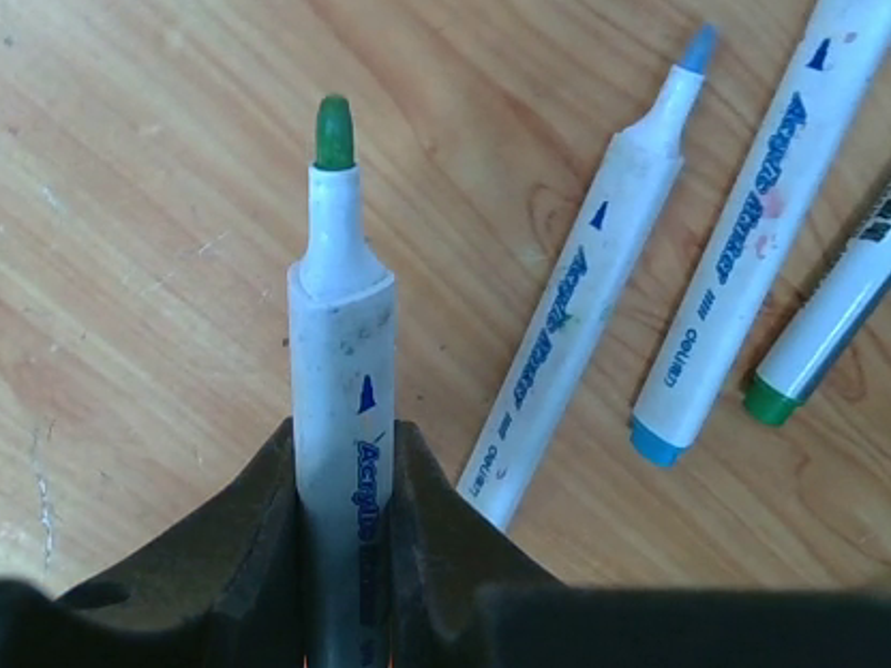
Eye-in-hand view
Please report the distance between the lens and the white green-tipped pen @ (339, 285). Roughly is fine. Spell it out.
Ninety-three millimetres
